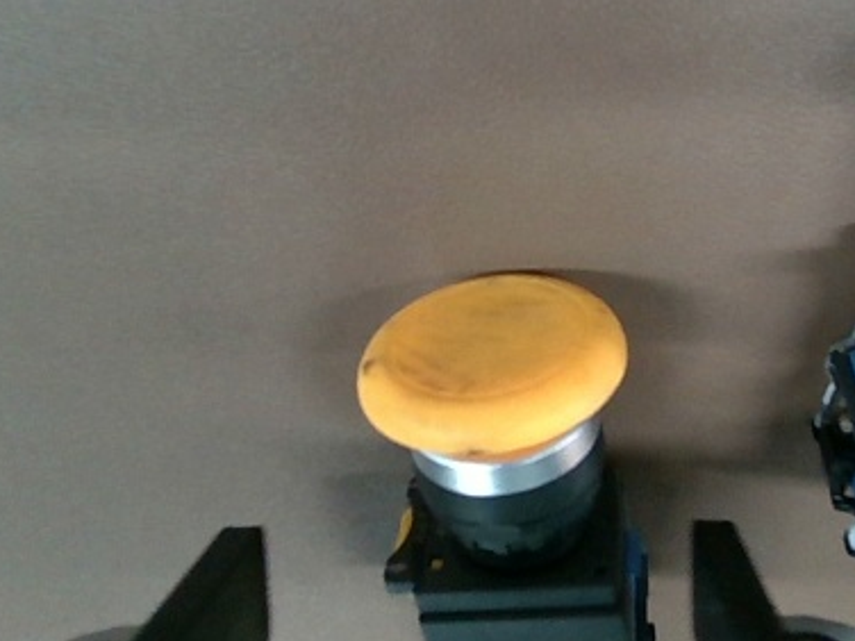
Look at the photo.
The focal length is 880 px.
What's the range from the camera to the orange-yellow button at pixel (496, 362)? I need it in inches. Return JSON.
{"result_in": 4.8}
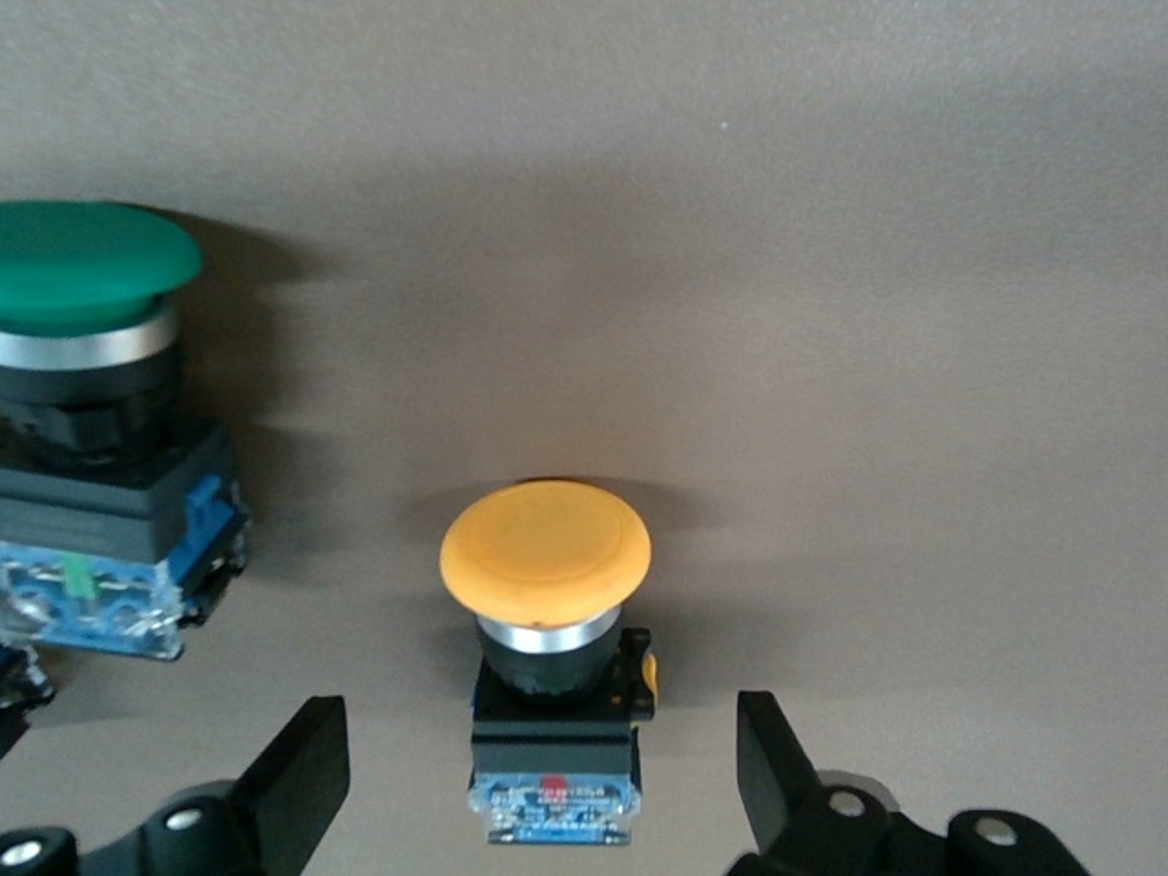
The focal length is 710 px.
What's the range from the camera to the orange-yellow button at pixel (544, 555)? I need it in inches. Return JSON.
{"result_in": 5.0}
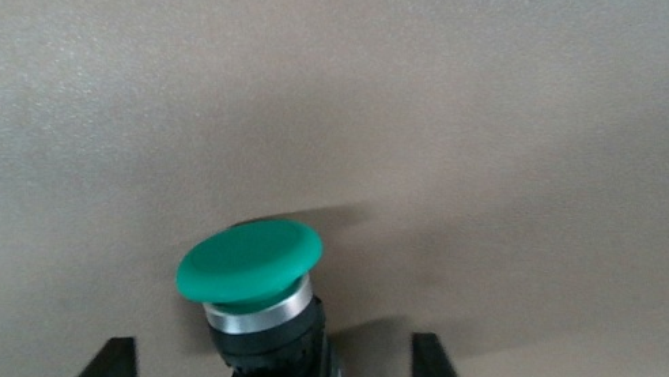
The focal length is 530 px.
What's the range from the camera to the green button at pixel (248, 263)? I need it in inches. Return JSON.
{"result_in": 5.3}
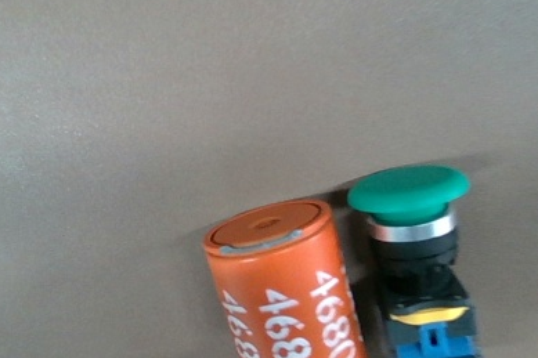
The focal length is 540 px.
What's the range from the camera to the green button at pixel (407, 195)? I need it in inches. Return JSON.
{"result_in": 6.7}
